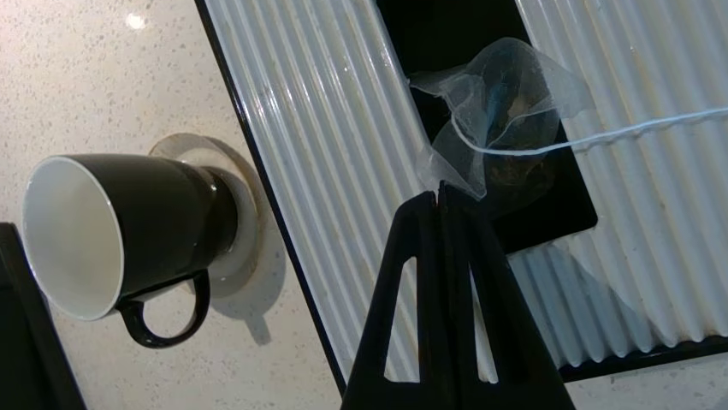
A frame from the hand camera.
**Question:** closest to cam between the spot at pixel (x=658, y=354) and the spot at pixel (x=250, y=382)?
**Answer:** spot at pixel (x=658, y=354)

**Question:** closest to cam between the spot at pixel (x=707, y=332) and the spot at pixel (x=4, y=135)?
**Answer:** spot at pixel (x=707, y=332)

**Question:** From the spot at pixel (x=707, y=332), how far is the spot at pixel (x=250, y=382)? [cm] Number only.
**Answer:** 34.0

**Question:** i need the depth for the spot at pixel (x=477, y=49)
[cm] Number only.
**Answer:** 11.9

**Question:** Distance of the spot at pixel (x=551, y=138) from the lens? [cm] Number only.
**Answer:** 11.1

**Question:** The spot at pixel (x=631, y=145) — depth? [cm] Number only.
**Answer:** 10.3

